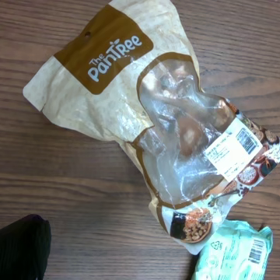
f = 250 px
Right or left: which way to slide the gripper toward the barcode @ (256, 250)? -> Pretty sure it's right.
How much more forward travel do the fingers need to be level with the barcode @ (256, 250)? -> 4.5 in along the approach axis.
